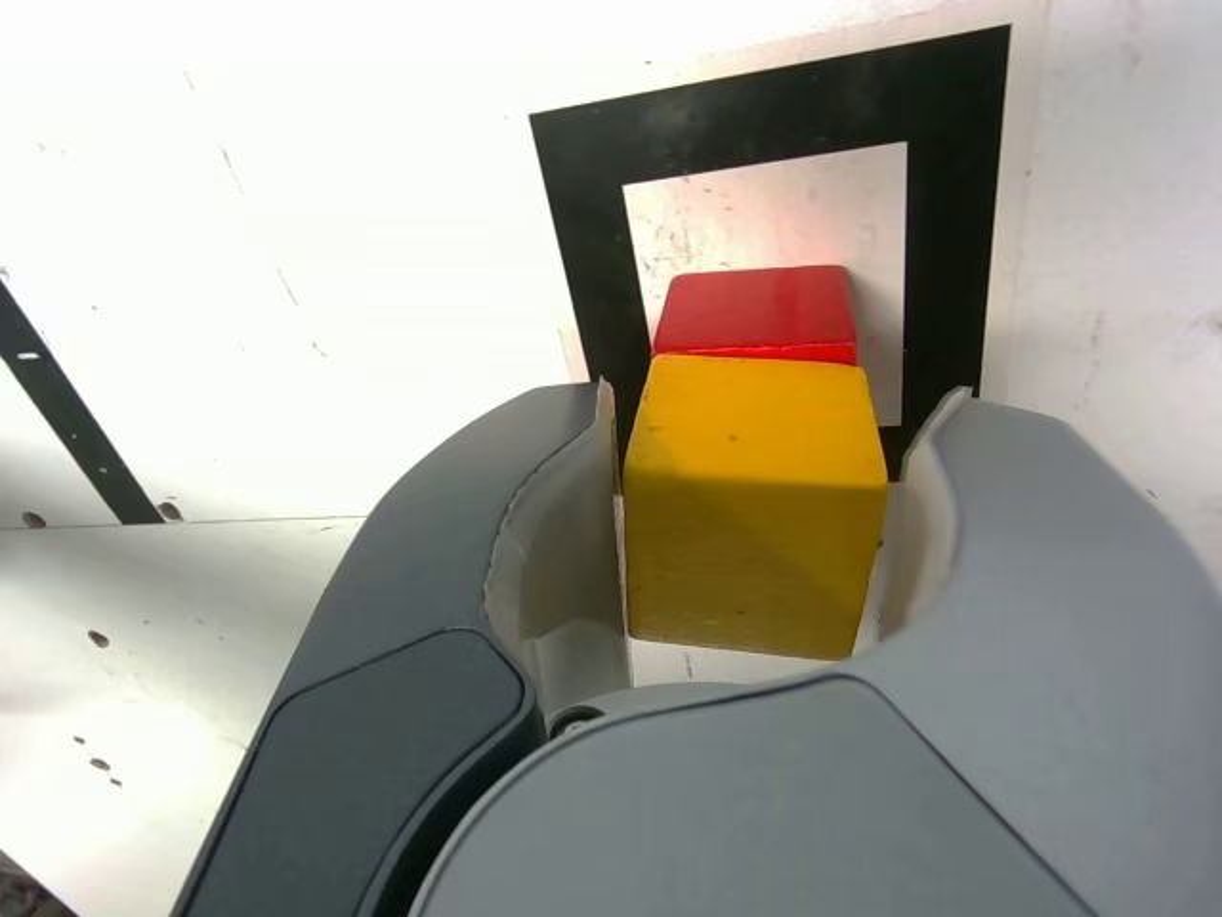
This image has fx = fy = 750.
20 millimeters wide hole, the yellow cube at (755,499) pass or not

no

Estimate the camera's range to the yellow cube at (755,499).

0.114 meters, roughly.

